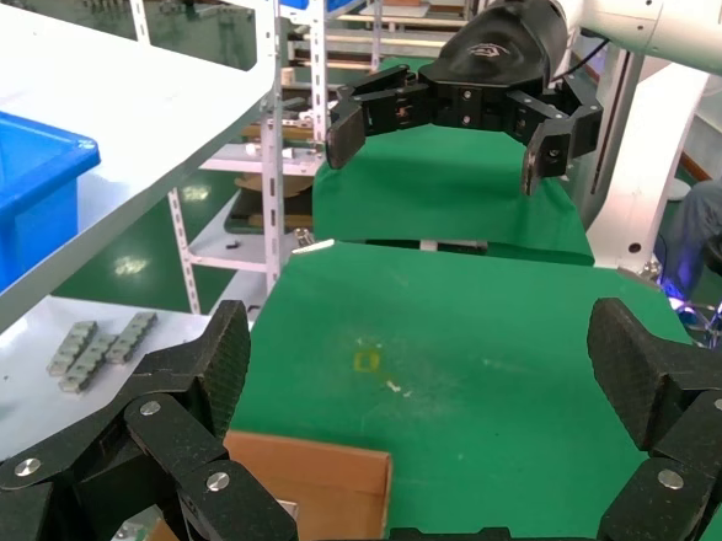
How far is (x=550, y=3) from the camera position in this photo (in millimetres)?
377

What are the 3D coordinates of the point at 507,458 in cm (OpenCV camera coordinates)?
(15.6, 20.1, 56.1)

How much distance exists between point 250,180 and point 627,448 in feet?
5.907

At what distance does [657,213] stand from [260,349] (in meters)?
1.635

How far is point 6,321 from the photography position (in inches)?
12.16

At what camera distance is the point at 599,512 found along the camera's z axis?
1.672 ft

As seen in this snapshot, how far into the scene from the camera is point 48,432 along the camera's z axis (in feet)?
2.331

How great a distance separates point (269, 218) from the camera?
817mm

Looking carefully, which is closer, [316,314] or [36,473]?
[36,473]

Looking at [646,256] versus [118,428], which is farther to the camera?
[646,256]

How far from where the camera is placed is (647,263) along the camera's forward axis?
1902 millimetres

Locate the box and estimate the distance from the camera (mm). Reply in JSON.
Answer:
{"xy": [325, 483], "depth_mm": 522}

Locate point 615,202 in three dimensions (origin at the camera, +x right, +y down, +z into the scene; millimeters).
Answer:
(875, -235, 1808)

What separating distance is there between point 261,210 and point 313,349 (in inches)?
52.78

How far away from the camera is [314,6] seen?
124.1 centimetres

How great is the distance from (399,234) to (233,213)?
739mm

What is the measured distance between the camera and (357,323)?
744 millimetres

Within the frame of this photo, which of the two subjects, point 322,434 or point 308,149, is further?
point 308,149
